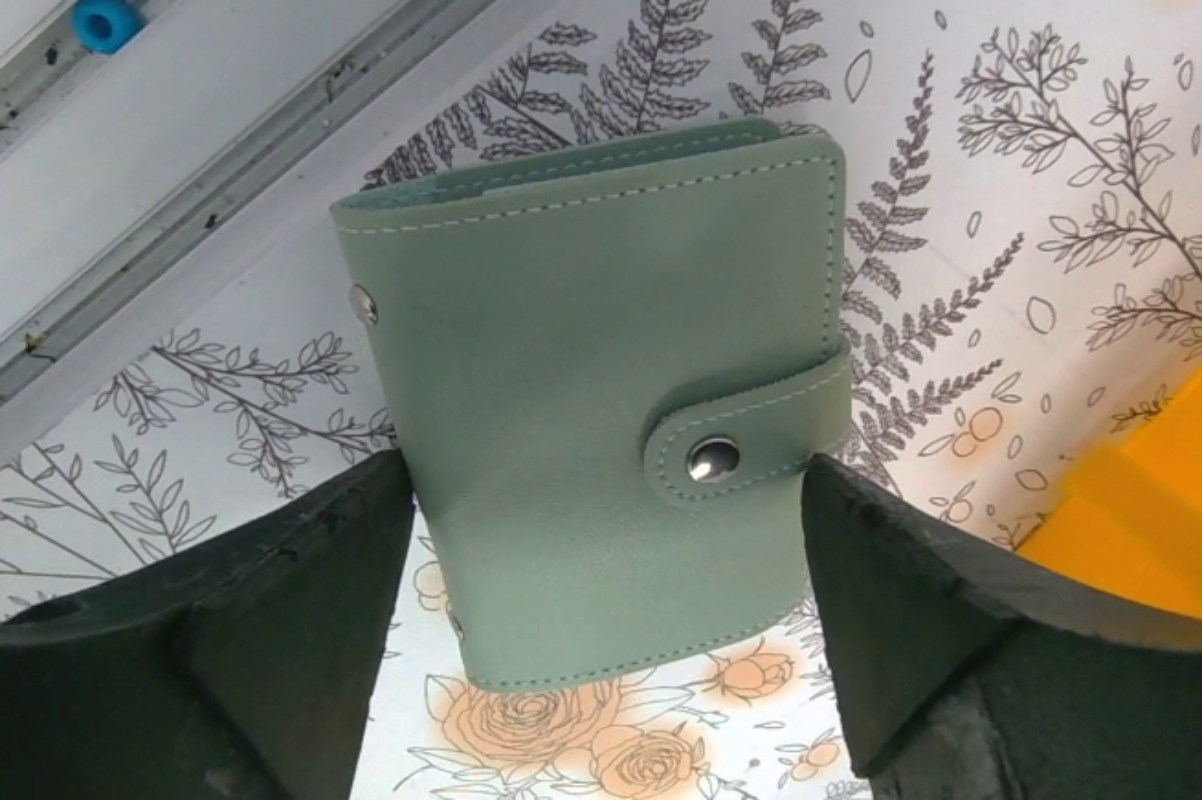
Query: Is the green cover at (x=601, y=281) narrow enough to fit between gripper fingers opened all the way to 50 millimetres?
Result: No.
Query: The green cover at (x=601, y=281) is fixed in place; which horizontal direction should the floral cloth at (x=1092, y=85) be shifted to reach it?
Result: Left.
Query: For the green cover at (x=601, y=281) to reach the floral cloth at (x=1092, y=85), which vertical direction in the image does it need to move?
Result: Up.
